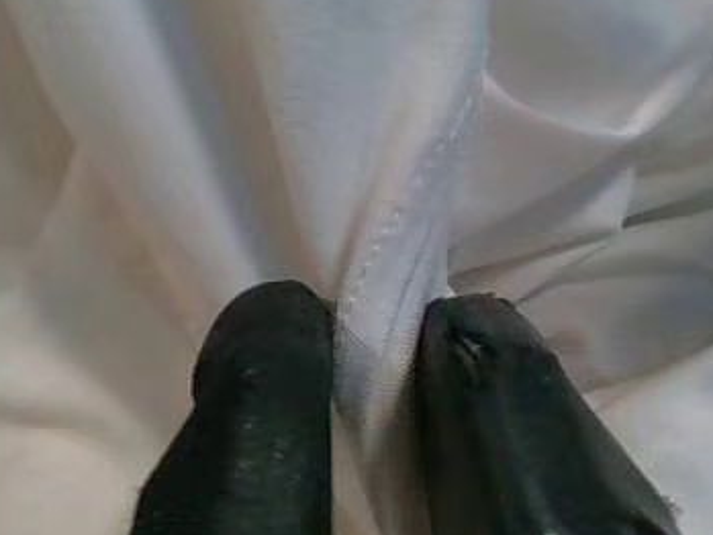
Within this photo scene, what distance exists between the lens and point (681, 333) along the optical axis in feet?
0.58

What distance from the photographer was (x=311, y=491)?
62 mm

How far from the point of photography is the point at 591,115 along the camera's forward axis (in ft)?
0.59

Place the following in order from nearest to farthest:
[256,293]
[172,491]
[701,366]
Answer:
[172,491] < [256,293] < [701,366]

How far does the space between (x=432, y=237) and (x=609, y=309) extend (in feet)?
0.33

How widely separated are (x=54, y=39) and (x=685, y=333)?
13.8 cm

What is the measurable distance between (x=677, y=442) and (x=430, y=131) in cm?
9.5

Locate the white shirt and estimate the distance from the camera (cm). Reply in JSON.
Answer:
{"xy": [352, 370], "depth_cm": 8.5}

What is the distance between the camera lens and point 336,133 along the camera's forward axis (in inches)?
3.70

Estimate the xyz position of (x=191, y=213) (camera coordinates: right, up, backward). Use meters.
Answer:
(-0.021, 0.007, -0.101)

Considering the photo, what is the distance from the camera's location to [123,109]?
0.10 meters

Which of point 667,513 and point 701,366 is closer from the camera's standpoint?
point 667,513

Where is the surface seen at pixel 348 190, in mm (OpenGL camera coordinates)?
(-1, 9, -94)

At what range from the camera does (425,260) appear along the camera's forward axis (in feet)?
0.30

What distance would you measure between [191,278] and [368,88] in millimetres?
33

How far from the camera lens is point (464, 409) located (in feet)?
0.24

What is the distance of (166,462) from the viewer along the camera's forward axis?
0.07 m
